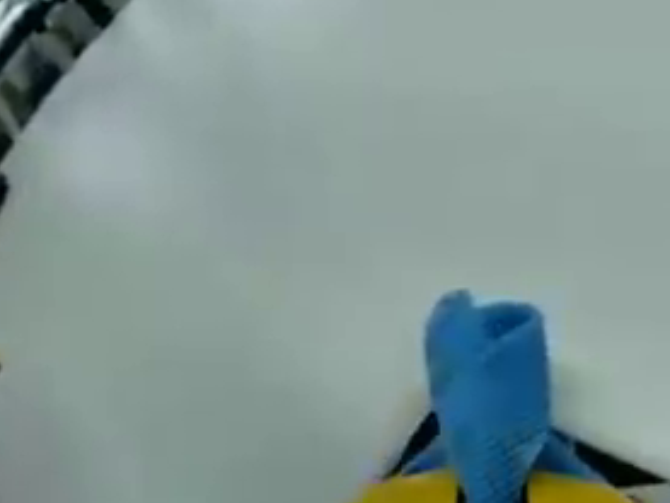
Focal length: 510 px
Q: The point at x=260, y=83 or the point at x=305, y=434, which one's closer?
A: the point at x=305, y=434
Q: Is the separation between the point at x=504, y=480 and the camera under 4 centimetres? (yes/no)
A: no
Q: From the camera, how far is the point at x=347, y=93 in cm? No need to be exact. Spell it out.
A: twenty-five centimetres
Q: What's the distance from my viewpoint to the point at x=513, y=3 in cm? No need to be exact. Spell it out.
A: twenty-three centimetres
Q: Which is closer to the camera if you compare the point at x=547, y=61 and the point at x=460, y=8?
A: the point at x=547, y=61
Q: Distance, the point at x=504, y=480 to the point at x=305, y=434 in cm? No need to be exact. Spell it out.
A: nine centimetres
